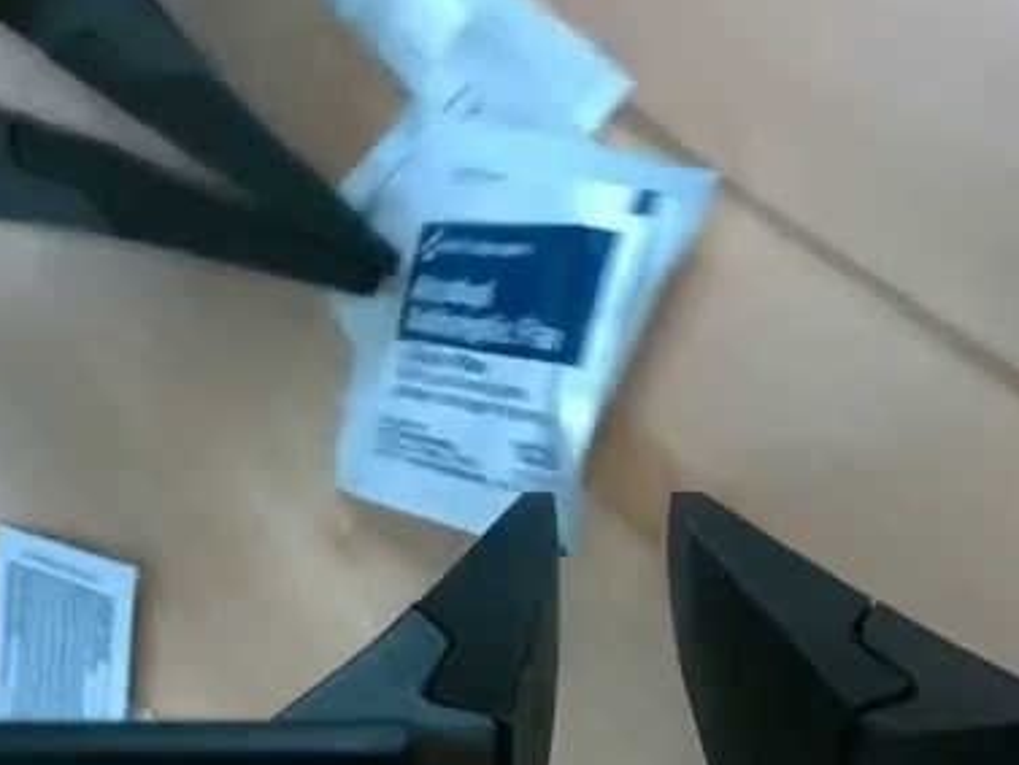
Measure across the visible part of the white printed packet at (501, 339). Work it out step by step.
Actual size ≈ 5.9 cm
Opposite edges: (446, 524), (562, 138)
Size in the image = √((562 - 446)² + (524 - 138)²) = 403 px
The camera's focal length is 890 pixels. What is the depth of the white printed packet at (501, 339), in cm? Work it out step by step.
Distance = focal length · actual size / size in the image = 890 · 5.9 / 403 = 13.0 cm
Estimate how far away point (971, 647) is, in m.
0.102
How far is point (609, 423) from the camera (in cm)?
12.3
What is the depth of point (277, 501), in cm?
15.0
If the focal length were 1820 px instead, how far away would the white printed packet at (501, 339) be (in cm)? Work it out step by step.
Distance = focal length · actual size / size in the image = 1820 · 5.9 / 403 = 26.6 cm
